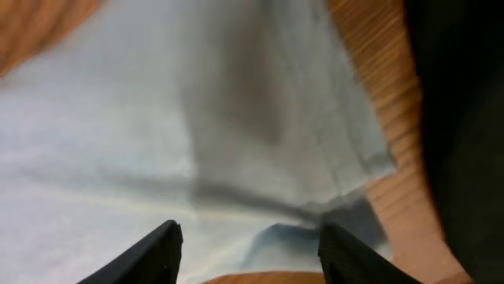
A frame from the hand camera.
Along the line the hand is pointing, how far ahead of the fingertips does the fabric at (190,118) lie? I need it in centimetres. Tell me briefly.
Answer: 5.8 cm or so.
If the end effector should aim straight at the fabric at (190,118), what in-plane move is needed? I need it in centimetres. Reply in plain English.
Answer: 3.2 cm left and 2.5 cm up to line up with the fabric at (190,118).
